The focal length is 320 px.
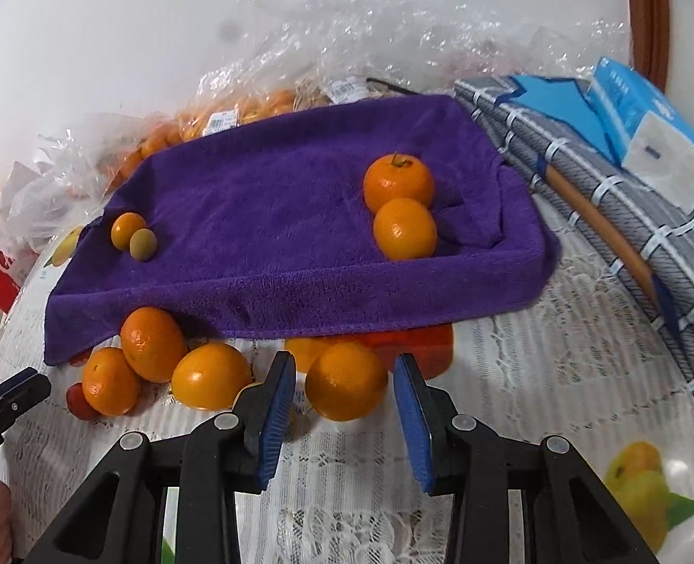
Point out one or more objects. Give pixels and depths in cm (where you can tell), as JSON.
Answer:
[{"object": "greenish fruit", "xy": [144, 246], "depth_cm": 21.6}, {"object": "folded checked cloth", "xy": [650, 238]}, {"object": "purple towel", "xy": [311, 217], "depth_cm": 21.4}, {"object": "blue tissue pack", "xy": [650, 128]}]

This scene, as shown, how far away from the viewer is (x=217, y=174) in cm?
28.8

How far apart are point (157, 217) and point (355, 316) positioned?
23.1cm

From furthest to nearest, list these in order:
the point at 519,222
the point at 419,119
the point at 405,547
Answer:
the point at 419,119 > the point at 519,222 > the point at 405,547

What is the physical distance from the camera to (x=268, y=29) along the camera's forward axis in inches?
12.44

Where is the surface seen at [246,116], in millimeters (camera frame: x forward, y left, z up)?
(321, 115, 189)

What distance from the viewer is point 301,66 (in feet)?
1.08

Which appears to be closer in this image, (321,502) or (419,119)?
(321,502)

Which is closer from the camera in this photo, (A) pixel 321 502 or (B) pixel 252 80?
(A) pixel 321 502

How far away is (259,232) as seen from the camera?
8.45 inches

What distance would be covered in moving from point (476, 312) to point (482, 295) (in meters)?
0.01

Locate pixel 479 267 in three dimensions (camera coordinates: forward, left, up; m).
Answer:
(0.126, -0.055, 0.006)

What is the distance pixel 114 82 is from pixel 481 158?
0.56 m

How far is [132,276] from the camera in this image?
21.5 centimetres

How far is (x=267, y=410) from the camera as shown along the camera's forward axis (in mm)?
81

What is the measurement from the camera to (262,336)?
161mm

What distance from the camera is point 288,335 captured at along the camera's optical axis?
159 mm

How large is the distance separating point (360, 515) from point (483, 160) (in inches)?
7.95
